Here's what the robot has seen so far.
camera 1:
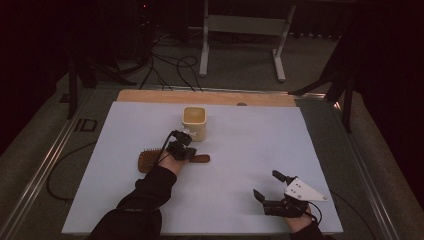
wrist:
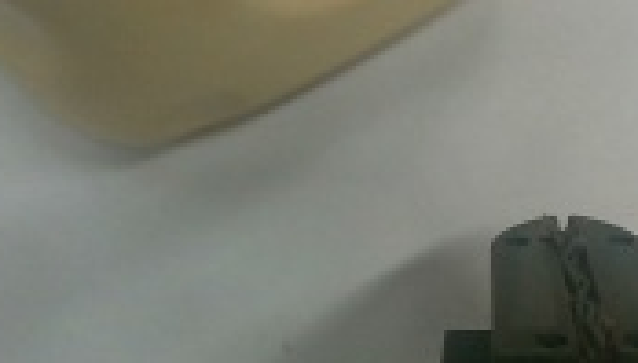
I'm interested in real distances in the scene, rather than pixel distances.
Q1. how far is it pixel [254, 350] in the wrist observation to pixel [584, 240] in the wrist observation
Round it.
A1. 5 centimeters

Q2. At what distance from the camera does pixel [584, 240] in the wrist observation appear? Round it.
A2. 9 centimeters

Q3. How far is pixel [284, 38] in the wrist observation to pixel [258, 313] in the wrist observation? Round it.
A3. 4 centimeters

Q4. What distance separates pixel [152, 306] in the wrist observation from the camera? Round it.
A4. 12 centimeters

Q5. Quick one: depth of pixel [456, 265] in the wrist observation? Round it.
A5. 11 centimeters

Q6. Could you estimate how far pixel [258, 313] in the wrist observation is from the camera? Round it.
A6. 11 centimeters

